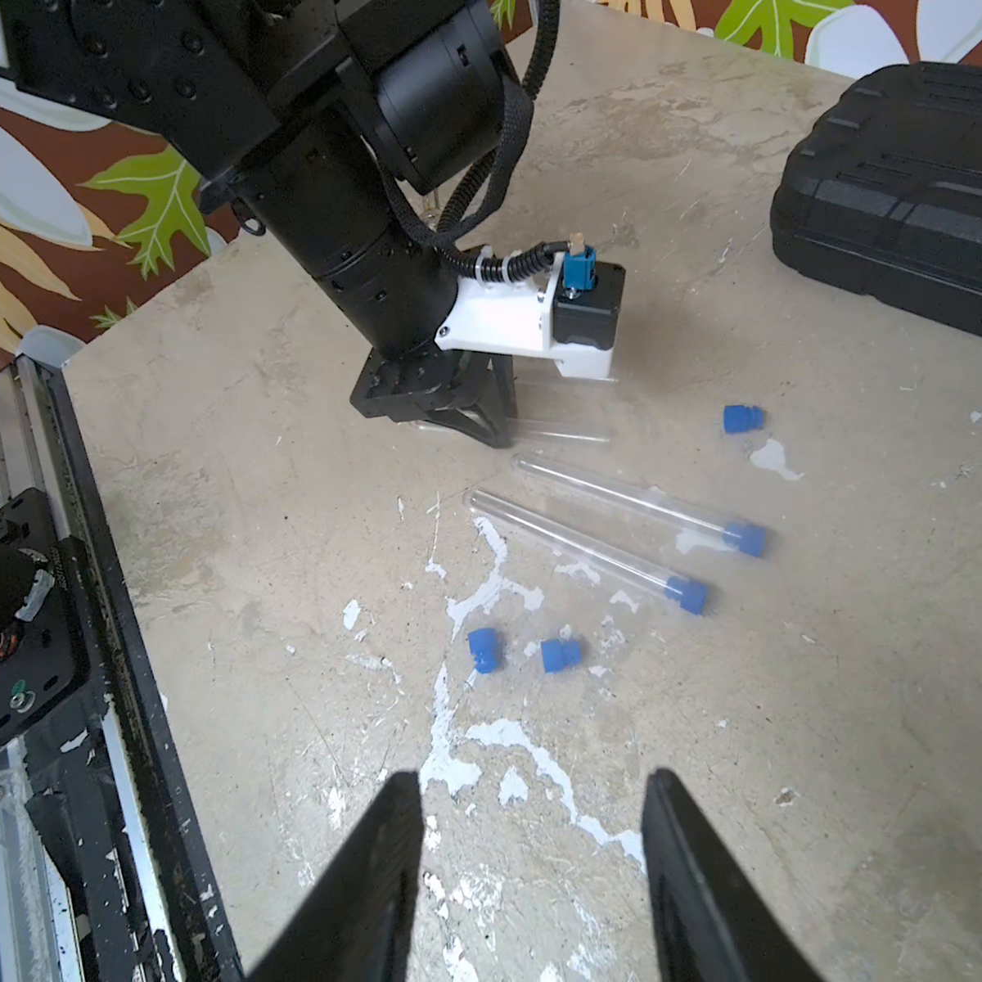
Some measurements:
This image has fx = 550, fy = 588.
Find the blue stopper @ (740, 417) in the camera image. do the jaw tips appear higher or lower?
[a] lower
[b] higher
[a]
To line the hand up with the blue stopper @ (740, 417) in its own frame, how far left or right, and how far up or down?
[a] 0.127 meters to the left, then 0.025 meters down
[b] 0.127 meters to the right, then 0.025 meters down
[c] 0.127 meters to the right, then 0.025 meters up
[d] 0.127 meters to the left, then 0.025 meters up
[b]
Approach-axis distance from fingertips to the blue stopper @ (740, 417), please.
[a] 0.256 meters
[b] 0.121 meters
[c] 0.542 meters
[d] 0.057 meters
[a]
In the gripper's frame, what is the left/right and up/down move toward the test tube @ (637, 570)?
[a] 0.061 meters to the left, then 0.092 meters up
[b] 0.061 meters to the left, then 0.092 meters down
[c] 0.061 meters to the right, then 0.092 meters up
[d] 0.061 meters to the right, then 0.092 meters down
[d]
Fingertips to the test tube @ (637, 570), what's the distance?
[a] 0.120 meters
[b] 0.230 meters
[b]
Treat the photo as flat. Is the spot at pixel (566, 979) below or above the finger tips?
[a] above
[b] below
[b]
